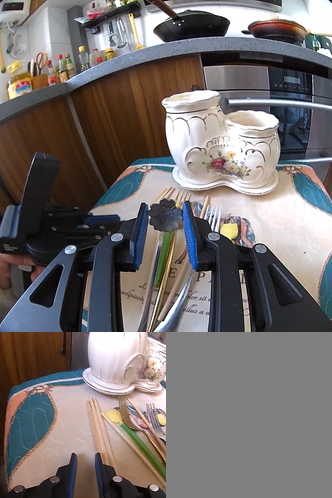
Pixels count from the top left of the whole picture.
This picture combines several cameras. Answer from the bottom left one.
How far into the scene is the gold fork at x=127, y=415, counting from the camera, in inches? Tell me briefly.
The distance between the lens and the gold fork at x=127, y=415 is 7.1 inches.
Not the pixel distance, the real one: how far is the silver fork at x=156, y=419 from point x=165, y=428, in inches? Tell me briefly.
Measured point to point, the silver fork at x=156, y=419 and point x=165, y=428 are 0.9 inches apart.
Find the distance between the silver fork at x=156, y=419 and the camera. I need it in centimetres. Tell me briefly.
The range from the camera to the silver fork at x=156, y=419 is 18.0 centimetres.
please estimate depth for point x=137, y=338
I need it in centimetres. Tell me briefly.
The estimated depth of point x=137, y=338 from the camera is 12.1 centimetres.
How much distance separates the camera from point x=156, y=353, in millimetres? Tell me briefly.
Point x=156, y=353 has a depth from the camera of 157 millimetres.
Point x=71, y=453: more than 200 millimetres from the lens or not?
no
